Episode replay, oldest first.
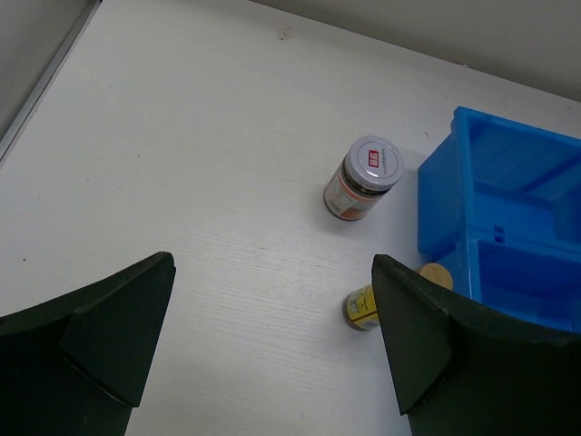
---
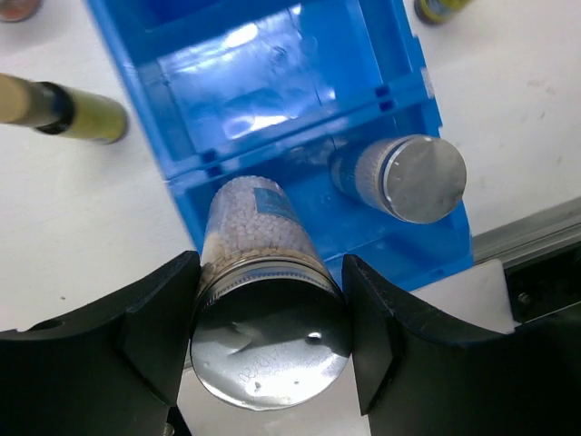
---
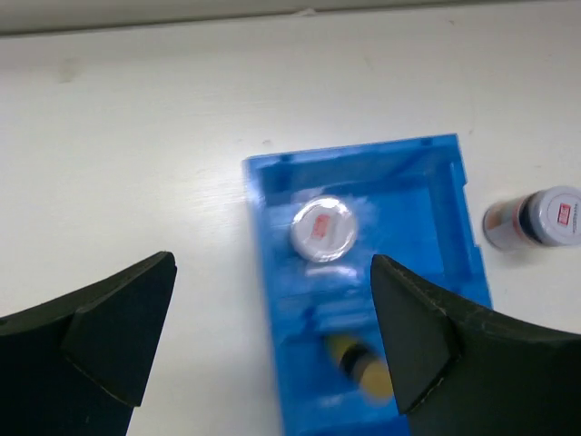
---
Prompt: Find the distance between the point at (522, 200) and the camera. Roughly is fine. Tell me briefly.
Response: 39 cm or so.

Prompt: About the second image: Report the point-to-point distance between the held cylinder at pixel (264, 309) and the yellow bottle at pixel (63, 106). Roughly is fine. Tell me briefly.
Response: approx 22 cm

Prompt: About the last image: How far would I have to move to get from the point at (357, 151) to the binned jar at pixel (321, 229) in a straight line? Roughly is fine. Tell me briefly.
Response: Best guess: 8 cm.

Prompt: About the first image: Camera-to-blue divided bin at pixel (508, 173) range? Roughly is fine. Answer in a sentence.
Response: It's 48 cm away.

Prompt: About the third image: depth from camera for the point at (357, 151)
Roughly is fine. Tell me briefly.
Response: 34 cm.

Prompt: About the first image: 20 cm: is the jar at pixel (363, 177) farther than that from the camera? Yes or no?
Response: Yes.

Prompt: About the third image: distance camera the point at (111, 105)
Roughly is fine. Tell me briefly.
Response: 45 cm, roughly.

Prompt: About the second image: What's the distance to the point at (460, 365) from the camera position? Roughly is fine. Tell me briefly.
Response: About 5 cm from the camera.

